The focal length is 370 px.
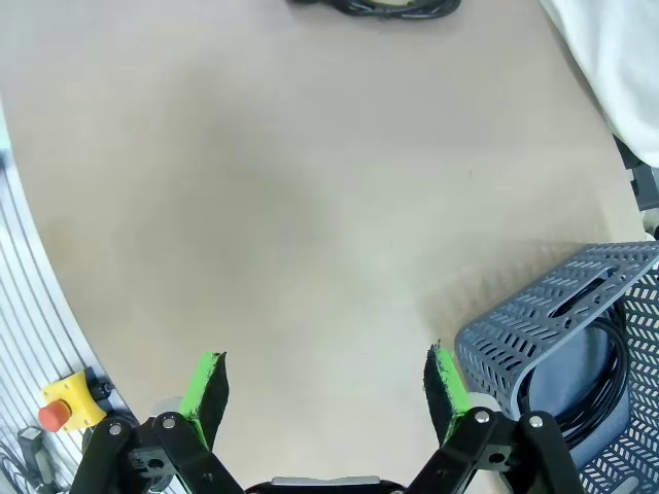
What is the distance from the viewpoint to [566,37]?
0.304 m

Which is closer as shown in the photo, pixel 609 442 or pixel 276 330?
pixel 276 330

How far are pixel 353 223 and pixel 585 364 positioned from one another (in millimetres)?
306

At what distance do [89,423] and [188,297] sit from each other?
29.6 centimetres

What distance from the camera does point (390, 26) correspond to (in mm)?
301

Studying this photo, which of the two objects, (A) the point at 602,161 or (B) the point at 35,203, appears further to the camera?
(A) the point at 602,161

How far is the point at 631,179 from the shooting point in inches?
13.24

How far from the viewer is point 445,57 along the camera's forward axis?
30.6 centimetres

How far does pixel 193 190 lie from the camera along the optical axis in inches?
11.86

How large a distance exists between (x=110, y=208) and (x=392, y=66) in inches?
11.26

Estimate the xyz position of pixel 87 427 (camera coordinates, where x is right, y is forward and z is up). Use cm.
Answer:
(-36.4, 43.6, -26.0)

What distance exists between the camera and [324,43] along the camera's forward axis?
0.299m

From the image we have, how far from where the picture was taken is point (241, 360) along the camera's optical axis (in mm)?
314

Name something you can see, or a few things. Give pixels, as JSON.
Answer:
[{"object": "cable", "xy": [376, 7]}]

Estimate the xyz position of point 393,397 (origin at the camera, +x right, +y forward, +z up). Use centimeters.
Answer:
(6.0, 32.5, -13.2)

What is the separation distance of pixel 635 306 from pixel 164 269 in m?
0.472

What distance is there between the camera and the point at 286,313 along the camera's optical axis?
31.3 centimetres

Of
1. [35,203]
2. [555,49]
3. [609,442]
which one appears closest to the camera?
[35,203]
